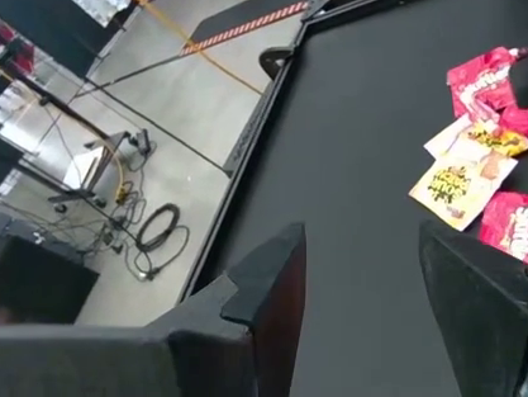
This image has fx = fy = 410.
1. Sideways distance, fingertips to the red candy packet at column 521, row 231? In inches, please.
Right by 5.9 inches
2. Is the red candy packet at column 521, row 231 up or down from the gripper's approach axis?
Down
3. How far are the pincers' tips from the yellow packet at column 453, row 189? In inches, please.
11.7 inches
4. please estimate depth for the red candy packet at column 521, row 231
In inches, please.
13.0 inches
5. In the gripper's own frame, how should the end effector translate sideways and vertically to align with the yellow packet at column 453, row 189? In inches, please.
Right by 4.4 inches / down by 3.6 inches
